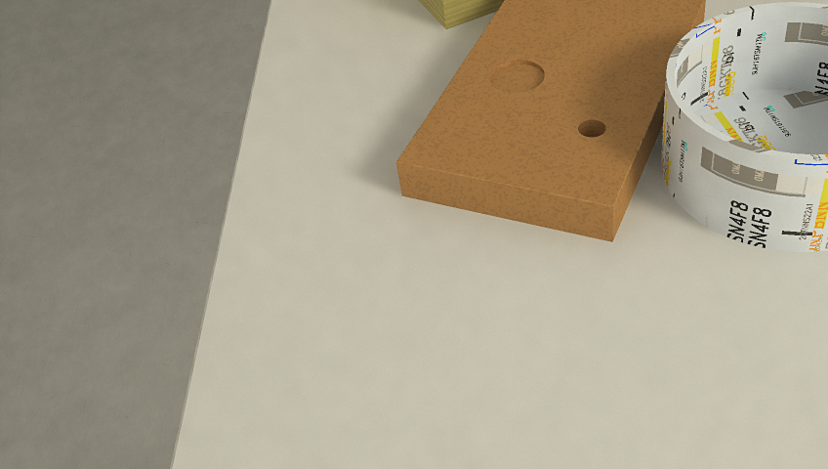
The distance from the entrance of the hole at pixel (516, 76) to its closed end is 0.3cm.
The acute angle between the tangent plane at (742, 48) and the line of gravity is 0 deg.
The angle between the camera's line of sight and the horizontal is 44 deg.
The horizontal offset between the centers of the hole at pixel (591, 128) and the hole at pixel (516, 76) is 6.6cm.
